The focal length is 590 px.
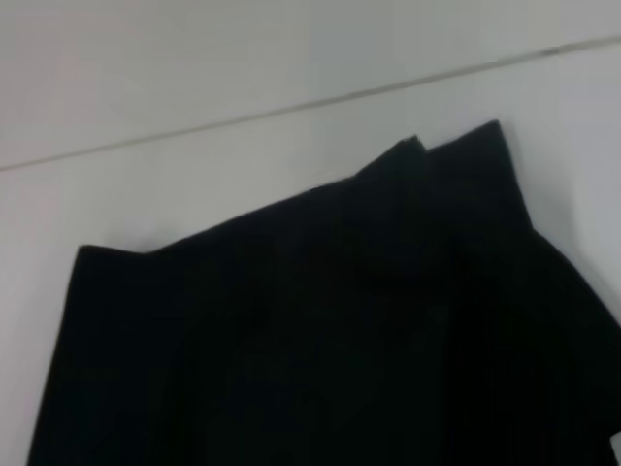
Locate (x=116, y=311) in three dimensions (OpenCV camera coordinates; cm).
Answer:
(-10.9, 4.2, 32.3)

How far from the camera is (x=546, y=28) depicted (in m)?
0.30

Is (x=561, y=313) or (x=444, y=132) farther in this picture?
(x=444, y=132)

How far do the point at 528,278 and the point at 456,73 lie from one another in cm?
12.4

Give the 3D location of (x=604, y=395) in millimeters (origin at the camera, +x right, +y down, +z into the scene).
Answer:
(107, 60, 220)

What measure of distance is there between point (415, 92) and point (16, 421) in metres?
0.32

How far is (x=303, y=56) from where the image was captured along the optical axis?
1.247 ft

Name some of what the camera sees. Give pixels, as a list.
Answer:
- folded shirt (320, 329)

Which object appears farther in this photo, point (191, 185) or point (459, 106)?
point (191, 185)

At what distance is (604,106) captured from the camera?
268mm

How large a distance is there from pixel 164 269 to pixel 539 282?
20.4 centimetres

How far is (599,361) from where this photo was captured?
0.743ft

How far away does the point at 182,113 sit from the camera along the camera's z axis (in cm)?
41.9

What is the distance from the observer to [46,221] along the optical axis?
449 mm

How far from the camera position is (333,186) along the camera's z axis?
0.32m

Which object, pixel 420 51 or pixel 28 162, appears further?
pixel 28 162

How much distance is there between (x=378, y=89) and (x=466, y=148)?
0.07 m

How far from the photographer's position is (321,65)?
14.51 inches
